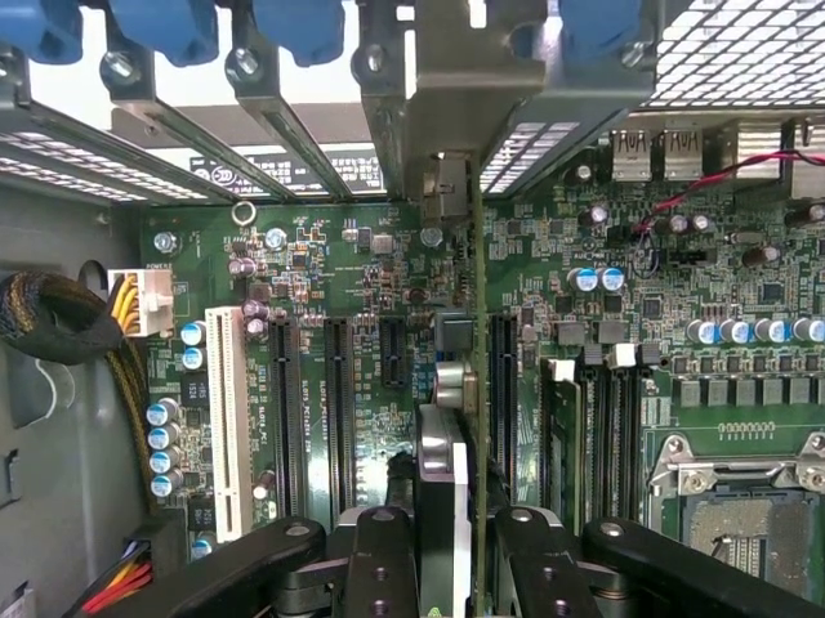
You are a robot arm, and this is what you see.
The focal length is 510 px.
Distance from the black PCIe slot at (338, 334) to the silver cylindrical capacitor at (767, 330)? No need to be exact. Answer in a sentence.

Between the silver cylindrical capacitor at (767, 330) and the black PCIe slot at (338, 334), the distance is 6 inches.

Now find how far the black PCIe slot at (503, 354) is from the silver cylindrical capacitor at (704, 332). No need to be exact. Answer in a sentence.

Taking depth into account, the silver cylindrical capacitor at (704, 332) and the black PCIe slot at (503, 354) are 3 inches apart.

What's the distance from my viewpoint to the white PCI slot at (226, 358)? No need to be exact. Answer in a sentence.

In camera coordinates, the white PCI slot at (226, 358) has a depth of 7 inches.

